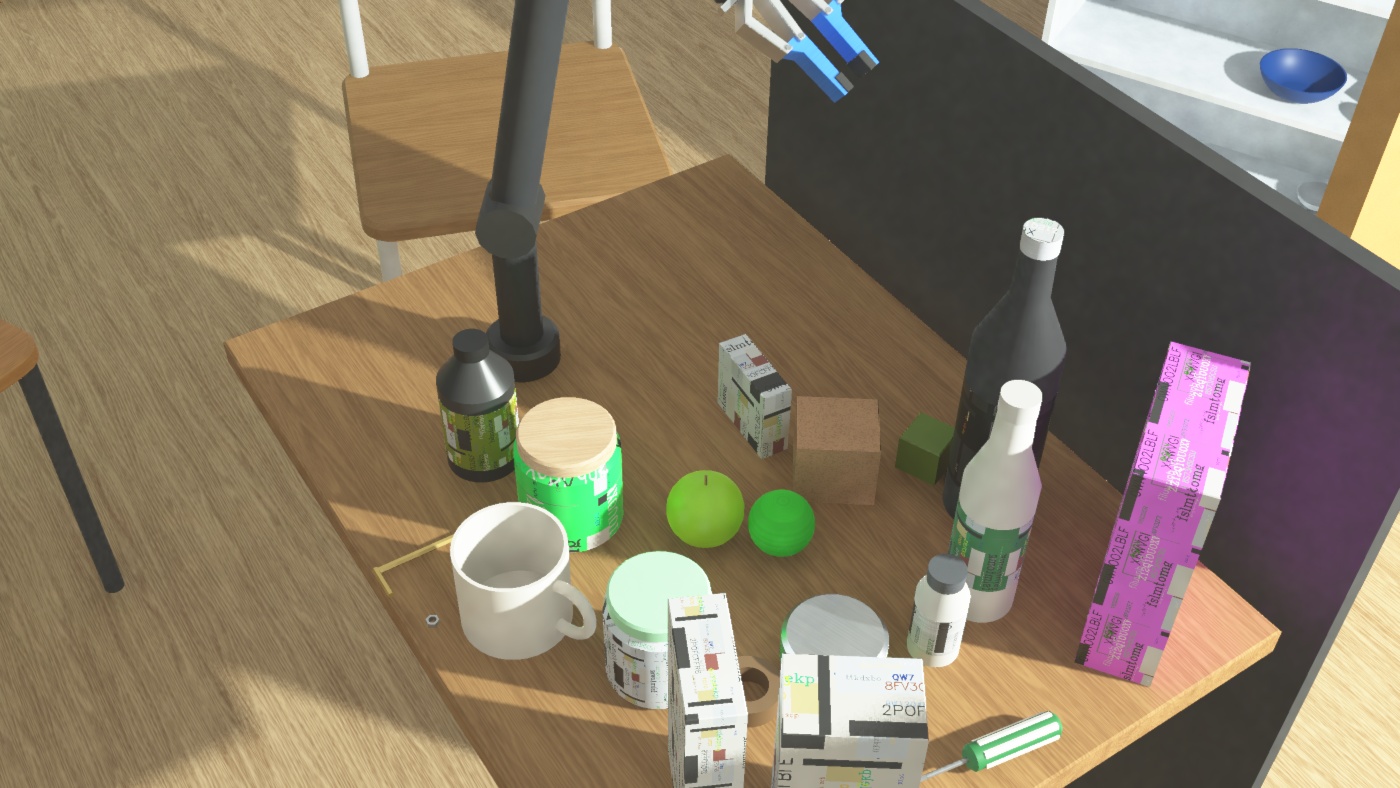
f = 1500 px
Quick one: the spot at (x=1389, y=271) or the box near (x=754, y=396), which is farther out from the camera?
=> the box near (x=754, y=396)
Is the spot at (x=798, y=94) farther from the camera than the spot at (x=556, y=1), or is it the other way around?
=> the spot at (x=798, y=94)
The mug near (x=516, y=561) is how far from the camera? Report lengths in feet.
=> around 4.1 ft
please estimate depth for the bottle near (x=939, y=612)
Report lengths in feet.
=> around 3.8 ft
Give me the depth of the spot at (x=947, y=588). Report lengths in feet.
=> around 3.7 ft
